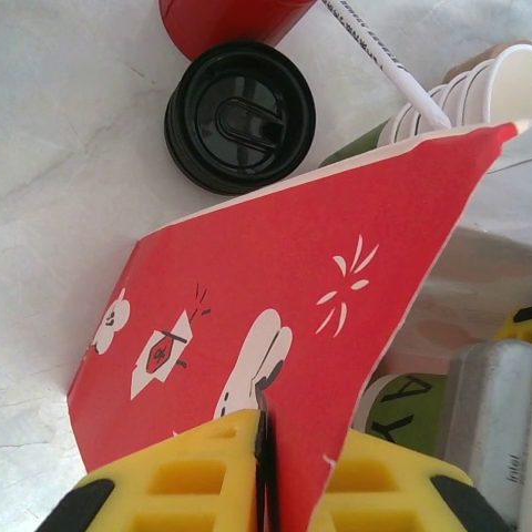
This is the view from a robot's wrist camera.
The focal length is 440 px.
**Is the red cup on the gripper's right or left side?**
left

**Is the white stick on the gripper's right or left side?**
right

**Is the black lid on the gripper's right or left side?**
left

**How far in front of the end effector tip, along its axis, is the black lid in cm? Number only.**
23.3

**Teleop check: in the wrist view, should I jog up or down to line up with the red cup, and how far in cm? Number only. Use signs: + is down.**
-9.4

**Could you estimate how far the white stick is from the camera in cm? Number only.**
17.2

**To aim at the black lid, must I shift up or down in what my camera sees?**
up

